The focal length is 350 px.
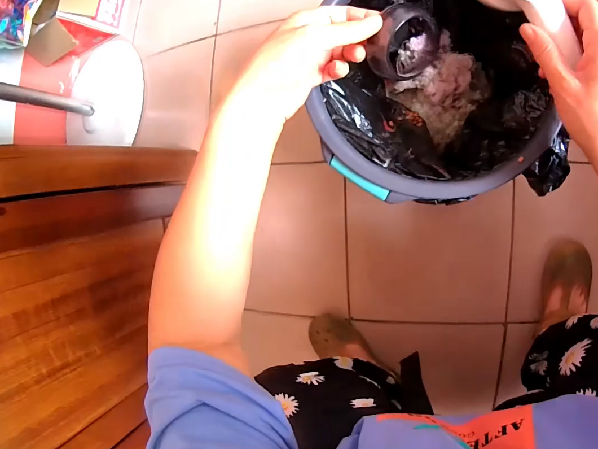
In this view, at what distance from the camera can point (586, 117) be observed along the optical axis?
161mm

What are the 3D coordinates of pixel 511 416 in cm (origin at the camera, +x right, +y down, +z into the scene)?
(17.9, 17.8, 23.3)

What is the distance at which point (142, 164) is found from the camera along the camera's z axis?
526mm

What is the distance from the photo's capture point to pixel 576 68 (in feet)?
0.564

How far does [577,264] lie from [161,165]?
0.724m

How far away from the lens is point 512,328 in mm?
546

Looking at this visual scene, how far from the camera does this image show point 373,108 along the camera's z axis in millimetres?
379

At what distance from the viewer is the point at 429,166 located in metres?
0.325

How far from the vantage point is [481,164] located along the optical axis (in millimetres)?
298

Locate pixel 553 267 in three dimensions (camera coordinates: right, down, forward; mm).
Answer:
(427, 78, 473)

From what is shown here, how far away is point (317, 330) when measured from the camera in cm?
64.3

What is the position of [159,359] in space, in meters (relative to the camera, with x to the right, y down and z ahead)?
(-0.120, 0.107, 0.255)

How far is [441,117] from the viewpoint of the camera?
41.1cm
